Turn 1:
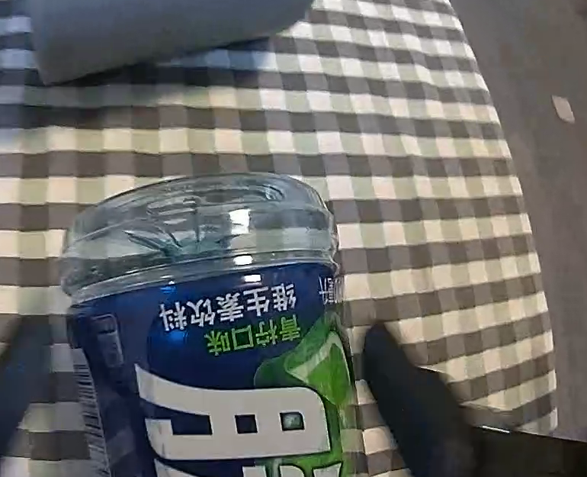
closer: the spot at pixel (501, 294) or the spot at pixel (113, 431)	the spot at pixel (113, 431)
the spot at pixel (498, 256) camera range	195 mm
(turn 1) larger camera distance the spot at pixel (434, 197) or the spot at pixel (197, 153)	the spot at pixel (434, 197)
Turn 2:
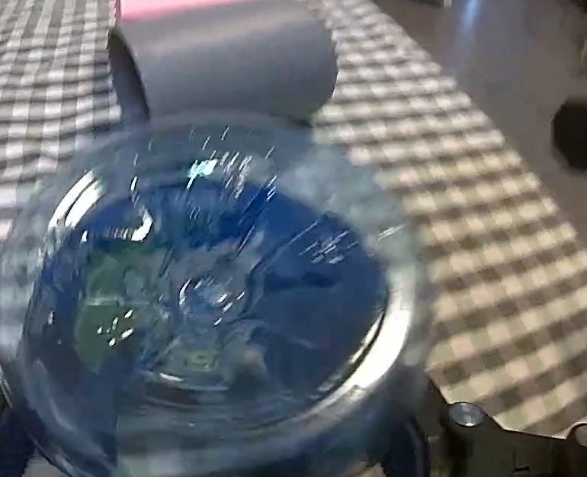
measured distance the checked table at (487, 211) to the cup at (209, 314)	188 mm
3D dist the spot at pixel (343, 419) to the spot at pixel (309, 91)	178 mm
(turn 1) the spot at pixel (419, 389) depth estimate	92 mm
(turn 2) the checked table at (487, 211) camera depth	229 mm
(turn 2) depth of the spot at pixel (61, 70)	266 mm
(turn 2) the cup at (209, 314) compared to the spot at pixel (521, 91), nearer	the cup at (209, 314)
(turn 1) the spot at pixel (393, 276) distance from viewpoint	174 mm
